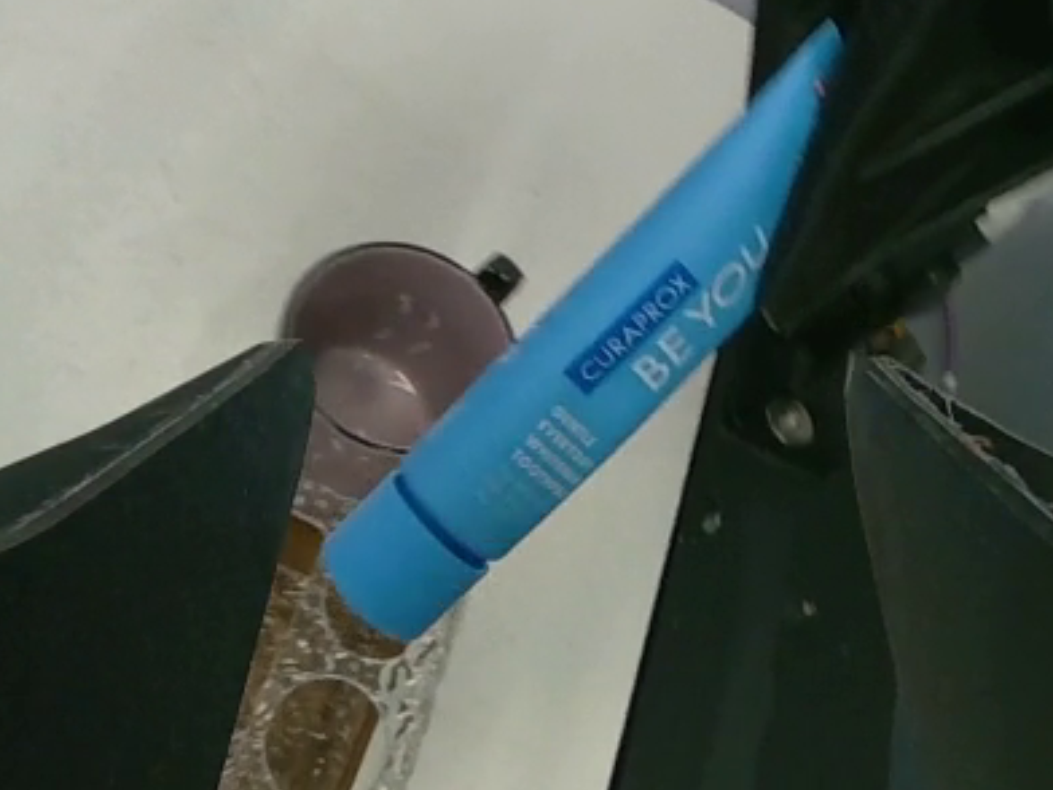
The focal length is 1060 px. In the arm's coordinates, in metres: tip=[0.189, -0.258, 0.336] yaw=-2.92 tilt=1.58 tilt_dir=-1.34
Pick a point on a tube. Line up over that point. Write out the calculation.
Tube: pixel (552, 409)
Spot straight below the gripper: (410, 583)
Gap right in the picture ≈ 0.017 m
Gap up in the picture ≈ 0.029 m
Picture right, in the arm's axes = (cos(yaw), sin(yaw)) = (cos(-2.92), sin(-2.92)) = (-0.976, -0.220)
Picture up, in the arm's axes = (-sin(yaw), cos(yaw)) = (0.220, -0.976)
Move = gap right * picture right + gap up * picture up = 0.017 * (-0.976, -0.220) + 0.029 * (0.220, -0.976) = (-0.010, -0.032) m
Target = tip + move = (0.189, -0.258) + (-0.010, -0.032) = (0.179, -0.290) m
Distance to move = sqrt((-0.010)^2 + (-0.032)^2) = 0.034 m
Lined up already (within 0.02 m)? 0.034 >= 0.02, so no
